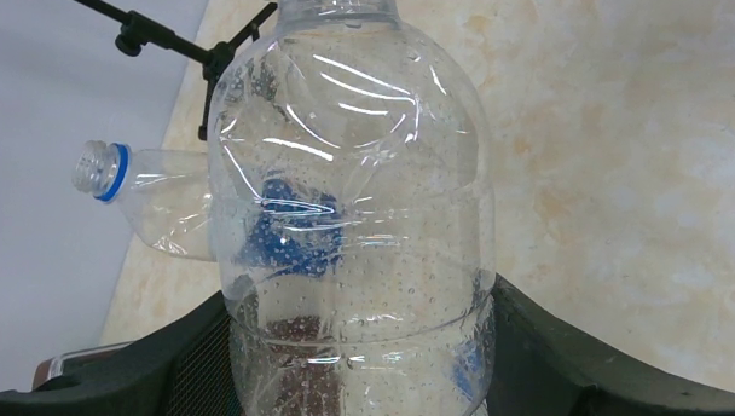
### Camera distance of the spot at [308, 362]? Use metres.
It's roughly 0.10 metres from the lens.

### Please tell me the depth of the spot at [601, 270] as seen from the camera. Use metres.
About 0.31 metres from the camera.

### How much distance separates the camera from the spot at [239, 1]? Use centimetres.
The camera is 64 centimetres from the spot at [239, 1].

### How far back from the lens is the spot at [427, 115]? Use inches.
Approximately 4 inches.

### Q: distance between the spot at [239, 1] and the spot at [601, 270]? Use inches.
They're about 21 inches apart.

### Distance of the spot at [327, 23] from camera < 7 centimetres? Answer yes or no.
No.

